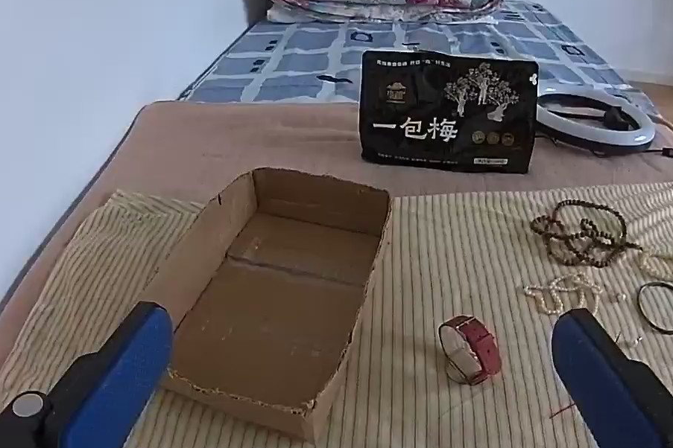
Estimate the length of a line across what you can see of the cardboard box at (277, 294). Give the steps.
Actual size ≈ 18.3 cm
Opposite edges: (163, 262), (357, 318)
Size in pixels = √((357 − 163)² + (318 − 262)²) = 202 px
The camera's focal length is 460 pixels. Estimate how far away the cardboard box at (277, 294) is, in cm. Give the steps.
Depth = focal length × actual size / size in pixels = 460 × 18.3 / 202 = 41.7 cm
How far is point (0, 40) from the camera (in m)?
0.39
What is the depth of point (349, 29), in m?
1.22
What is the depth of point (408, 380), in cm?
35.1
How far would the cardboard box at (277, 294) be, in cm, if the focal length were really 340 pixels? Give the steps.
Depth = focal length × actual size / size in pixels = 340 × 18.3 / 202 = 30.8 cm
